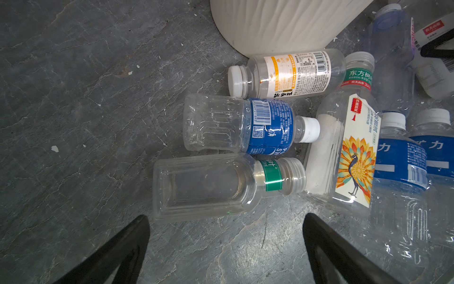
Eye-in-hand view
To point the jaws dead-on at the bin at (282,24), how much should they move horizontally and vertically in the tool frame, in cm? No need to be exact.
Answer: Right: 7 centimeters, up: 11 centimeters
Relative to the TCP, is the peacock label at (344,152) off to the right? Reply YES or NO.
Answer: YES
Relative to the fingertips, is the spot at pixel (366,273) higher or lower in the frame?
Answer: Lower
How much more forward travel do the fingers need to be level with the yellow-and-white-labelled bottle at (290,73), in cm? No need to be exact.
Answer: 14 centimeters
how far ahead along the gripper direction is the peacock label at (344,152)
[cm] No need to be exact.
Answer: 8 centimeters
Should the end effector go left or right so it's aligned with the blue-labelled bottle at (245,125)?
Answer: Right
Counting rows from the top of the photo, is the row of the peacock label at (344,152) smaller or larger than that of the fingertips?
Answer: Smaller
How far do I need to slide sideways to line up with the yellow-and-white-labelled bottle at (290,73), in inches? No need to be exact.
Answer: Right: 3 inches
